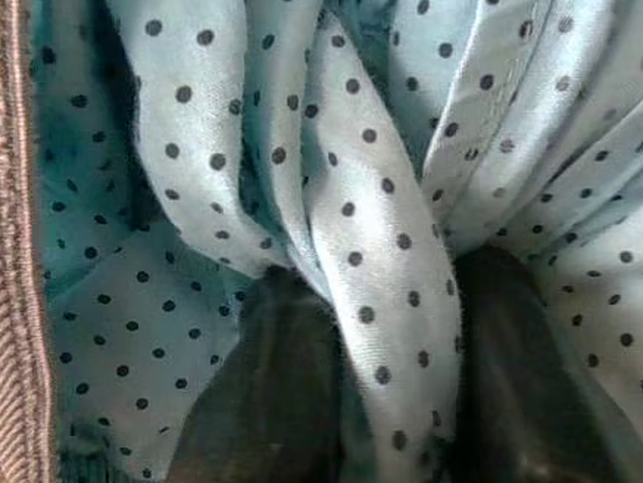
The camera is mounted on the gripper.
Where in the image do you see the dotted garment, and how far from the camera (in centimeters)?
Answer: (384, 262), 7cm
